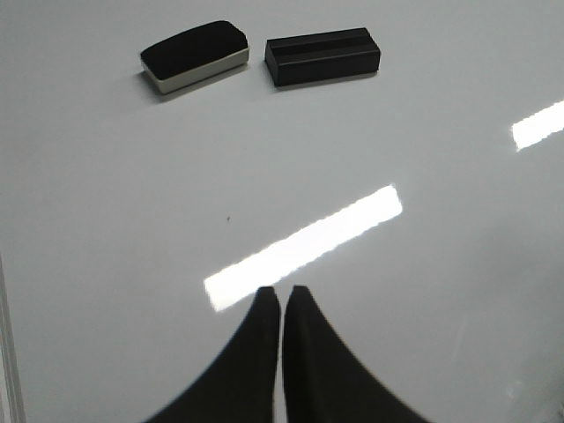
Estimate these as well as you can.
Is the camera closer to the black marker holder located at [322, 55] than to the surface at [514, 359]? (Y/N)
N
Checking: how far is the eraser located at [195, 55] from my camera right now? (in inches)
18.7 in
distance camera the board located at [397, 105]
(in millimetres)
478 mm
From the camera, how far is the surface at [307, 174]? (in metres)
0.420 m
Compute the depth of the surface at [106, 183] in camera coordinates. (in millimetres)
407 mm
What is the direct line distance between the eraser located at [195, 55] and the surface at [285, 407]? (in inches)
17.0 in
